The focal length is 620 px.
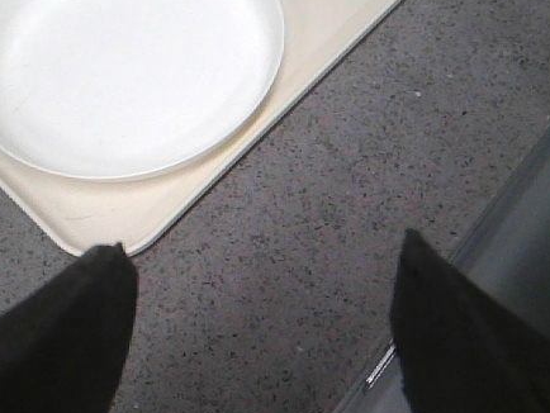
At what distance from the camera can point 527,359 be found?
0.082 m

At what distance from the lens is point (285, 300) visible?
0.302 m

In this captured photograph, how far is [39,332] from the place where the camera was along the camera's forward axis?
0.084 m

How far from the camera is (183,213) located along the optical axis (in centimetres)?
32.3

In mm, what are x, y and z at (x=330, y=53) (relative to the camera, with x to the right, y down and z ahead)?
(33, -90, 360)

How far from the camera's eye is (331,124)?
0.342 metres

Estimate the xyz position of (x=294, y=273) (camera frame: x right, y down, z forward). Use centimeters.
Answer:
(1.0, 3.2, 30.8)

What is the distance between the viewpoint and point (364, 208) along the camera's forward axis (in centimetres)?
32.0

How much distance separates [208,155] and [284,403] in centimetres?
13.0

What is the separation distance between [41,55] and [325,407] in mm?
256

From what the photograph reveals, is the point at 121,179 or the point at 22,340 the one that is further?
the point at 121,179

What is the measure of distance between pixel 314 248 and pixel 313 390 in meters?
0.066

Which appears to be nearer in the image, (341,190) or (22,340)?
(22,340)

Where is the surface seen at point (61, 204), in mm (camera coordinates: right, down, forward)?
(-112, -1, 326)

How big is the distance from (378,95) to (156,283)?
15.9 centimetres

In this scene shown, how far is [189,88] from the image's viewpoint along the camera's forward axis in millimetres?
352

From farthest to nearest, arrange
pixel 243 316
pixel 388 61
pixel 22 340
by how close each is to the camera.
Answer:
pixel 388 61, pixel 243 316, pixel 22 340

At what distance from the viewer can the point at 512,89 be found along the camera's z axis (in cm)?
34.6

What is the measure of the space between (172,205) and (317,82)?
0.361ft

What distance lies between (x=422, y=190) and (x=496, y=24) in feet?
0.401

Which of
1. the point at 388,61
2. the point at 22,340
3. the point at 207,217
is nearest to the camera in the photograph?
the point at 22,340

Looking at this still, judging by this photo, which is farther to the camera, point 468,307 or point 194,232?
point 194,232

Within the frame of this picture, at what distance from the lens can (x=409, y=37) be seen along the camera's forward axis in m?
0.365
